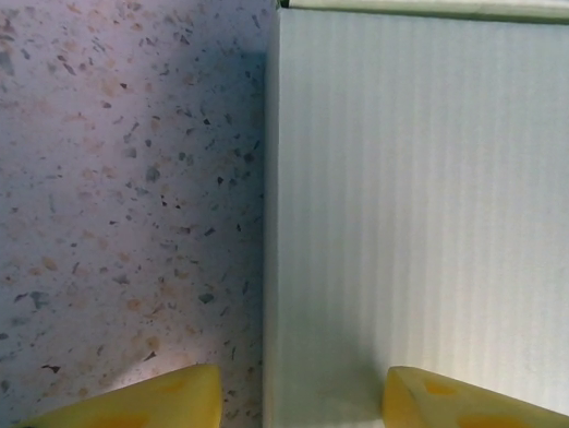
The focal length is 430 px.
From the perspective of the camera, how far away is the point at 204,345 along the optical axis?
0.113m

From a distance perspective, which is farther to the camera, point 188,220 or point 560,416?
point 188,220

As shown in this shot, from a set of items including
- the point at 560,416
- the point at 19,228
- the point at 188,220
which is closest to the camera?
the point at 560,416

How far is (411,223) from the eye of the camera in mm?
99

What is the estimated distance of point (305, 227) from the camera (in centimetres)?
9.5

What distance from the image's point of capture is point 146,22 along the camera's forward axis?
0.103 meters

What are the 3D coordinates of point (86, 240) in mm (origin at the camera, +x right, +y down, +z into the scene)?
(-44, 6, 94)

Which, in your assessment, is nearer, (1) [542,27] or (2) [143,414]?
(2) [143,414]

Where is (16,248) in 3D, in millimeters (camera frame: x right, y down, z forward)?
(-54, 7, 86)

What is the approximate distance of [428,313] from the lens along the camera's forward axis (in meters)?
0.099

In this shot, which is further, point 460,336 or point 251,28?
point 251,28

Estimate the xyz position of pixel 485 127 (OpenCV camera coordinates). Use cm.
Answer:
(4.8, -2.1, 10.1)

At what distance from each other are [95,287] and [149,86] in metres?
0.049

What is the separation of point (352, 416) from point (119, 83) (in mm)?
93

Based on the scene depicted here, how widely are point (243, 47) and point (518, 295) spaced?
0.098 metres

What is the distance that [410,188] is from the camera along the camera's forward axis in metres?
0.099

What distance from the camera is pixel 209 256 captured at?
0.114 meters

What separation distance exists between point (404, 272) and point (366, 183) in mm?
23

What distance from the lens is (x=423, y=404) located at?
6.9cm

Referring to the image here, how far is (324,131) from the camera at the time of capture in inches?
3.78

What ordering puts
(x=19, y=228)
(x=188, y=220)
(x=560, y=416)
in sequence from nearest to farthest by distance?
(x=560, y=416) < (x=19, y=228) < (x=188, y=220)

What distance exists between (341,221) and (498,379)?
0.181 ft
